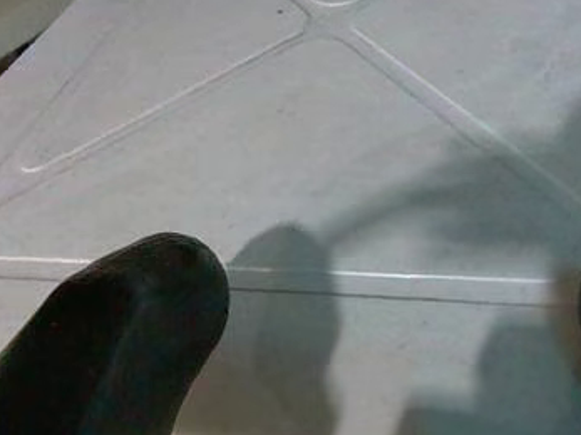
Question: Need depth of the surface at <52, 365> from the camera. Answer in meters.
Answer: about 0.070 m

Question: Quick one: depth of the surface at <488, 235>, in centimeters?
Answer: about 12.4 cm

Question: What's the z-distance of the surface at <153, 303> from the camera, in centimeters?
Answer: about 8.4 cm

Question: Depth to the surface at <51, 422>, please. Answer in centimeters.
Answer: about 6.5 cm

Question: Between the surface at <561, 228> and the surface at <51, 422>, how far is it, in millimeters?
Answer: about 93 mm

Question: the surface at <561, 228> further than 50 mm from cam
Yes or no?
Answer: yes

